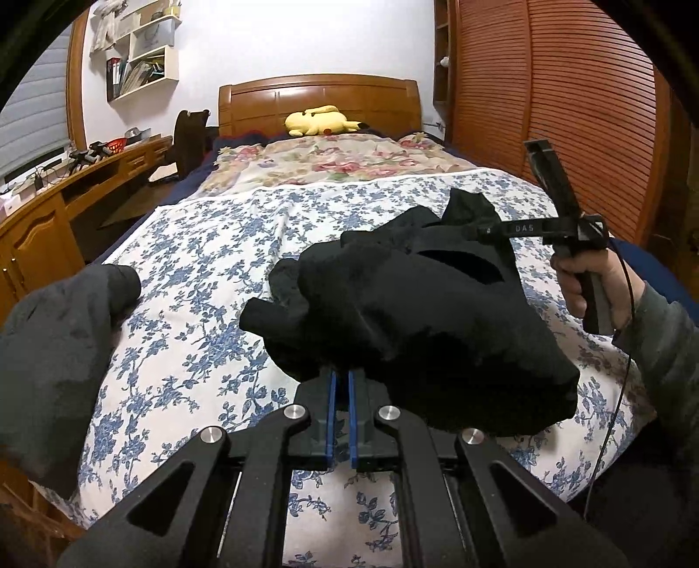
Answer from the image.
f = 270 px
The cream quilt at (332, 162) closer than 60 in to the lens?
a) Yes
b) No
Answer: a)
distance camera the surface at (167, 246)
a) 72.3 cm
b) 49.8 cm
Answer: b)
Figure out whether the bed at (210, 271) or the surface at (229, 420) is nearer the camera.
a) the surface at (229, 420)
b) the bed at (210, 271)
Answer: a)
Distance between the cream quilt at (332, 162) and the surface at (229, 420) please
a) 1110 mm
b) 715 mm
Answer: a)
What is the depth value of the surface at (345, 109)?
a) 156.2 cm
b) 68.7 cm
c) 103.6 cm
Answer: a)
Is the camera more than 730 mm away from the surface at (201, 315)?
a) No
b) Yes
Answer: a)
